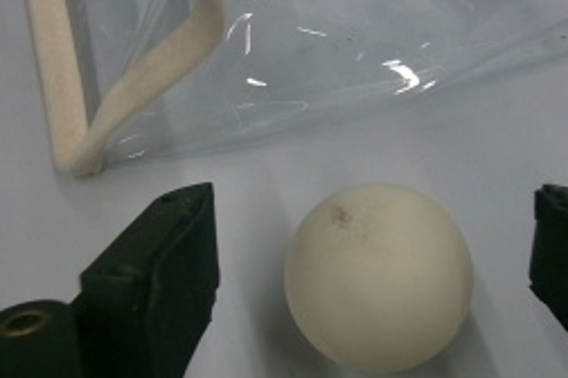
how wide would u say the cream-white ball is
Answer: Maybe 1.5 in.
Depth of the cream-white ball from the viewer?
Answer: Somewhere near 3.5 in.
